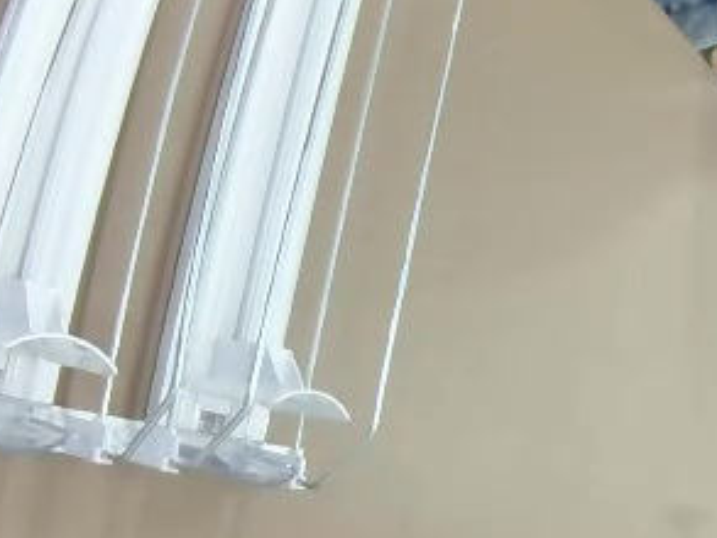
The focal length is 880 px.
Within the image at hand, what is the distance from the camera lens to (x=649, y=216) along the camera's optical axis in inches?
28.71

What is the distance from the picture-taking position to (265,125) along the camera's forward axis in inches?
17.03

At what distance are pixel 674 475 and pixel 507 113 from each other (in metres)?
0.410

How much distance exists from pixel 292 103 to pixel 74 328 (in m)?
0.161

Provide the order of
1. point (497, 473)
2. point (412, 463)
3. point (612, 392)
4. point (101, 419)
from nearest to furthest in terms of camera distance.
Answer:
point (101, 419)
point (412, 463)
point (497, 473)
point (612, 392)

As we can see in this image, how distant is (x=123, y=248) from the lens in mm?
380

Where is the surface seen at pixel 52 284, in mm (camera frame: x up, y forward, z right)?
(-3, 352, -126)

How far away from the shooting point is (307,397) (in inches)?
14.42

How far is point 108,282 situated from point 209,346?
59mm

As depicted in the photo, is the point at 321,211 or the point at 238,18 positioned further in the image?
the point at 321,211

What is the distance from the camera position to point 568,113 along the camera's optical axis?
0.636 m

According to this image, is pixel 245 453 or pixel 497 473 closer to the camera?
pixel 245 453

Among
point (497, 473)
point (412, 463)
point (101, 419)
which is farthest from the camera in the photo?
point (497, 473)

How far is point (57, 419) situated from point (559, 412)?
0.394 metres

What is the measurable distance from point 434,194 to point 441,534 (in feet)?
0.695

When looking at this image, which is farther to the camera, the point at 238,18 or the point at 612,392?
the point at 612,392

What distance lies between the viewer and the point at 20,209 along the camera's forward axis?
0.343 m

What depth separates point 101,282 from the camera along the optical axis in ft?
1.223

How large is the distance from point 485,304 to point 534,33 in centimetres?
19.9

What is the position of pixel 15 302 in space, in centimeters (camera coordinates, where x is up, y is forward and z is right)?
(-0.9, 33.6, -13.6)

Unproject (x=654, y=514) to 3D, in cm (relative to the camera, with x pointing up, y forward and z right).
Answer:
(-22.0, 75.2, 27.1)

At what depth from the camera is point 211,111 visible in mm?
414

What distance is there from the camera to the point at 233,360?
0.409 metres
